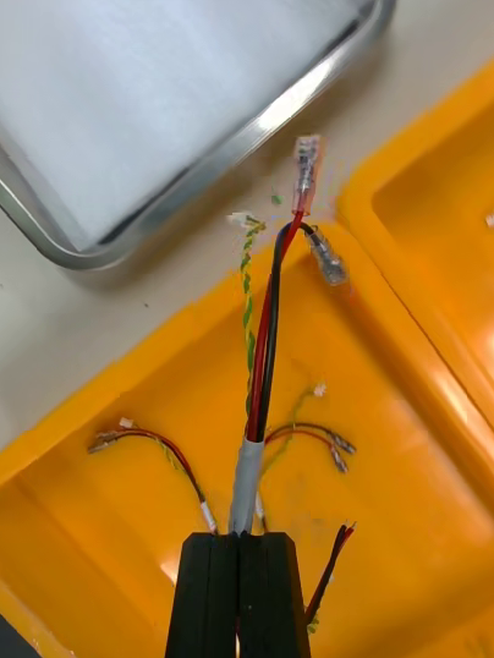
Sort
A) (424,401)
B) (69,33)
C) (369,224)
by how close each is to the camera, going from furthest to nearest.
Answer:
(424,401)
(69,33)
(369,224)

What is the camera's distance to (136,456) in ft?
1.130

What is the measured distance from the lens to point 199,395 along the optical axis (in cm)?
33.4

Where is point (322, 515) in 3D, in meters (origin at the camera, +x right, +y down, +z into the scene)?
(0.054, 0.134, 0.352)

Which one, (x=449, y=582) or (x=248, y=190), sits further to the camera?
(x=449, y=582)

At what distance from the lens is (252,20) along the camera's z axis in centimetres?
27.9

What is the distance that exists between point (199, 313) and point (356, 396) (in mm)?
136

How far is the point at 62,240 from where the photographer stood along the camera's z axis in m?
0.294

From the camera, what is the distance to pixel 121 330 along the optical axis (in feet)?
1.086

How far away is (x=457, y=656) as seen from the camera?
357 millimetres

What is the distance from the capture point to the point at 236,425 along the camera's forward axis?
338 millimetres

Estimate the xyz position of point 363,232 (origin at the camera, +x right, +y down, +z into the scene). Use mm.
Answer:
(60, -49, 247)

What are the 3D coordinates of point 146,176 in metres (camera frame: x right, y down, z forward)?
(-0.063, -0.096, 0.299)

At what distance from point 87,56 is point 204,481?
0.948 ft

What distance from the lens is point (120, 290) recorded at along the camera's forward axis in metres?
0.325

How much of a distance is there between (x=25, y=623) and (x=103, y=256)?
0.233m

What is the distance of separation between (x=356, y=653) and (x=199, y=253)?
1.072 feet

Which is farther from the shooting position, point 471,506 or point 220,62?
point 471,506

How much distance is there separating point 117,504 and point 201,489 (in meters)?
0.063

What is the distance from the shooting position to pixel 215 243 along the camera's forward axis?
317 millimetres

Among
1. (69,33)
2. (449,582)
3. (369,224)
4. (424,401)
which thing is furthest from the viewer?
(449,582)

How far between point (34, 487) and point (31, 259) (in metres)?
0.165

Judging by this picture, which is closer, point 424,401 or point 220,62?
point 220,62
